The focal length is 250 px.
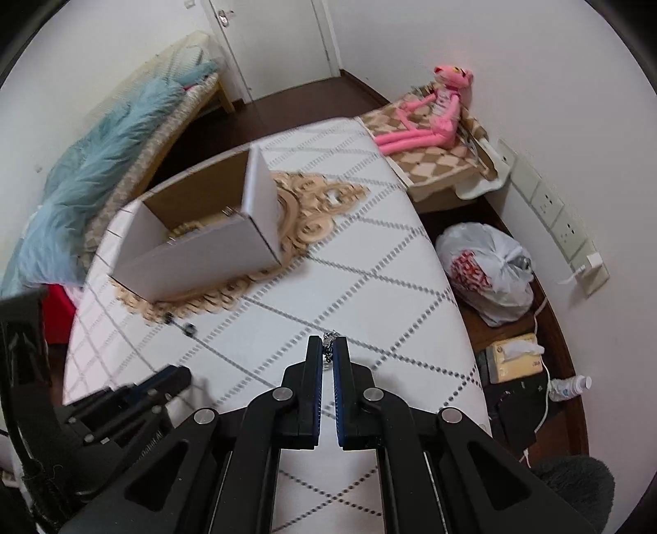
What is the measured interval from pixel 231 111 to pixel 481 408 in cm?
250.0

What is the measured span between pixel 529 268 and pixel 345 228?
0.491m

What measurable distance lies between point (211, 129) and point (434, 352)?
2246mm

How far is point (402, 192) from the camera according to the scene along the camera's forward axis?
249mm

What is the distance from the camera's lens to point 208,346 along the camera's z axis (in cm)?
20.4

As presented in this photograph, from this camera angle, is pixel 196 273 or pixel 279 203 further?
pixel 279 203

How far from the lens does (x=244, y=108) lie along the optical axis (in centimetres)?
178.5

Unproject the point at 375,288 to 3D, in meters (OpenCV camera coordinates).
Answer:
(0.039, 0.007, 0.200)

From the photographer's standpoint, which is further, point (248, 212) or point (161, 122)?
point (161, 122)

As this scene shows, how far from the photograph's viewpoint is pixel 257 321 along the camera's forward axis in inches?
8.15

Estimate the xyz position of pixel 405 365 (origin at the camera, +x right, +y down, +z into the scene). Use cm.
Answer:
(5.5, 6.0, 16.5)

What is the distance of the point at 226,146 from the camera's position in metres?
1.398

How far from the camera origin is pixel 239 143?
1359 mm

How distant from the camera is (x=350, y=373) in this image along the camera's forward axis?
86 millimetres

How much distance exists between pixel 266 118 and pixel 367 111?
73.3 centimetres

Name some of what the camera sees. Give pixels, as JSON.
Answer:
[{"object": "pink plush toy", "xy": [431, 119]}, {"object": "chain", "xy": [328, 347]}]

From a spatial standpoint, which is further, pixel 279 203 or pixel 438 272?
pixel 279 203

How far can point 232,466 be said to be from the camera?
0.043 meters
